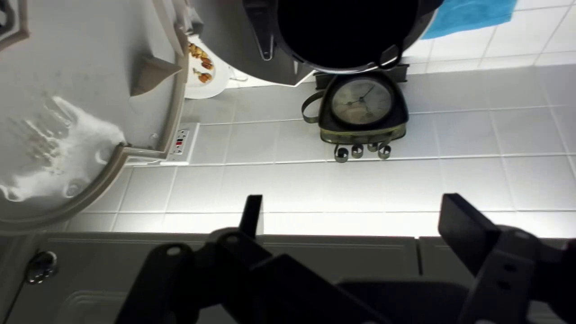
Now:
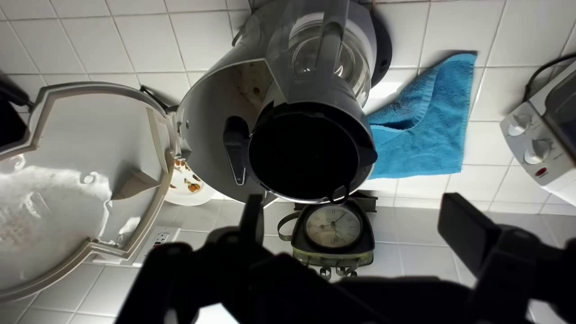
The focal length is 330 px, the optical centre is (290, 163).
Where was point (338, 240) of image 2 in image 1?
[367, 115]
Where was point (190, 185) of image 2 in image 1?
[200, 75]
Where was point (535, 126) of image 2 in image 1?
out of view
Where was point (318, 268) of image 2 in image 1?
[350, 146]
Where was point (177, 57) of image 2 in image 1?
out of view
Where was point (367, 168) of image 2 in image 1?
[425, 17]
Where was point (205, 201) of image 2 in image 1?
[219, 91]
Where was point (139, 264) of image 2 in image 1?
[167, 162]
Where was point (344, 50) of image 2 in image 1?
out of view
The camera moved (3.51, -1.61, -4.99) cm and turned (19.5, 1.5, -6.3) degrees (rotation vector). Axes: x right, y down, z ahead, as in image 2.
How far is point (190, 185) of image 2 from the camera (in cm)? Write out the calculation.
In image 1: (200, 75)
Lens distortion: small
With the camera's turn undone = (200, 75) rotated by (-19.5, -1.5, 6.3) degrees = (198, 179)
Shift in x = 198 - 190 = 8 px, too small to triangulate
Depth by eye ≈ 86.1 cm
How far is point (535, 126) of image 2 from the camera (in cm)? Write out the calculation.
In image 1: out of view, so can't triangulate
Depth by eye ≈ 54.7 cm
